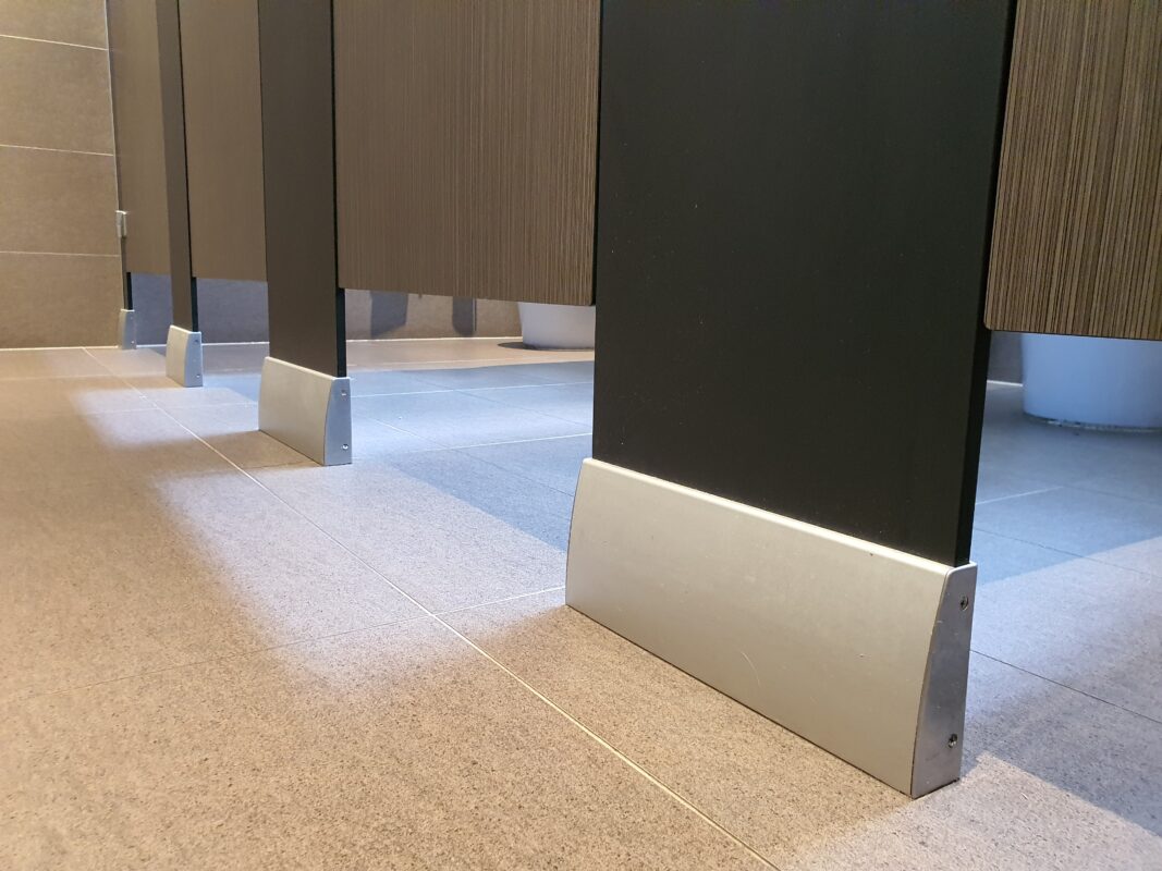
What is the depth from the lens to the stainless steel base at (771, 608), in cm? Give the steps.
Edges: (567, 577), (965, 688)
True size parallel to the image plane: about 26.9 cm
Apparent size = sqrt((965 - 567)^2 + (688 - 577)^2) = 413 px
Focal length: about 870 px
Distance = focal length * true size / apparent size = 870 * 26.9 / 413 = 56.7 cm
